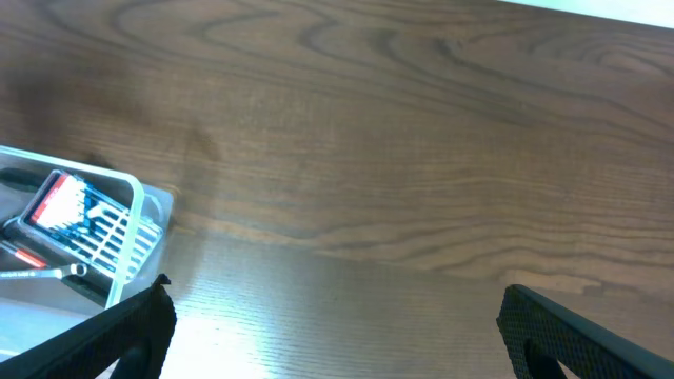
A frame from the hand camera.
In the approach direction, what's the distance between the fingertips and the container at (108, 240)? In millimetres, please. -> 241 mm
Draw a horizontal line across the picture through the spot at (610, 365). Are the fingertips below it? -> no
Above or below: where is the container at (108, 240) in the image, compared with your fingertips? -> above
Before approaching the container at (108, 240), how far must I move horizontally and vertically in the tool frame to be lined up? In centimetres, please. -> left by 24.8 cm, then down by 13.6 cm
